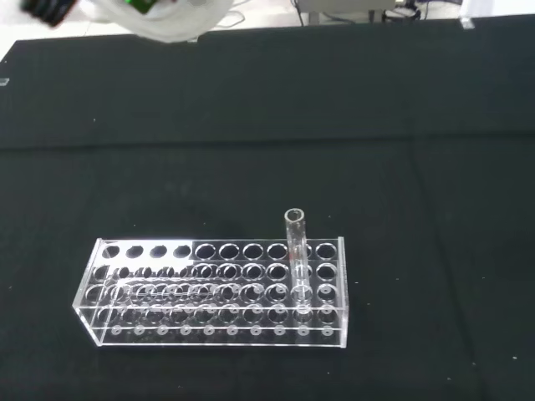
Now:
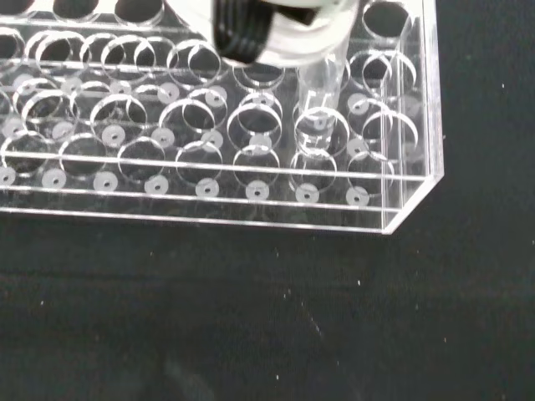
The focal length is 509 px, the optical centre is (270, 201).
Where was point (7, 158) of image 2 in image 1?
[164, 321]
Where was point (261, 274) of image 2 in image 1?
[283, 369]
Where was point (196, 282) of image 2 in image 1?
[252, 374]
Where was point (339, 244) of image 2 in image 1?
[321, 354]
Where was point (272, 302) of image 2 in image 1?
[288, 382]
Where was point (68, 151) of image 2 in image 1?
[191, 316]
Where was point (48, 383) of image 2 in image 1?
out of view
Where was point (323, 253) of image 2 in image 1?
[312, 358]
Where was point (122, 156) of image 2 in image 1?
[216, 317]
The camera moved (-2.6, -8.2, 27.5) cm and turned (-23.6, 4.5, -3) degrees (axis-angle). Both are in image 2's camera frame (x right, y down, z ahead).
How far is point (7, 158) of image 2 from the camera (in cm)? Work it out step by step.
Match in image 1: (164, 321)
Lens distortion: small
Without the rotation = (164, 321) rotated by (23.6, -4.5, 3) degrees = (121, 102)
Disparity in x = 121 - 7 = 114 px
Pixels from centre = 121 - 270 = -149 px
Depth = (focal length × move right - pixels from centre × move ahead) / disparity = (509 × (-2.6) - (-149) × 27.5) / 114 = (-1323.4 - (-4097.5)) / 114 = 2774.1 / 114 = 24.3 cm
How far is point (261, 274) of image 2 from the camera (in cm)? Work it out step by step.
Match in image 1: (283, 369)
Lens distortion: small
Without the rotation = (283, 369) rotated by (23.6, -4.5, 3) degrees = (240, 153)
Disparity in y = 153 - 274 = -121 px
Pixels from centre = 153 - 201 = -48 px
Depth = (focal length × move down - pixels from centre × move ahead) / disparity = (509 × (-8.2) - (-48) × 27.5) / (-121) = (-4173.8 - (-1320)) / (-121) = -2853.8 / (-121) = 23.6 cm
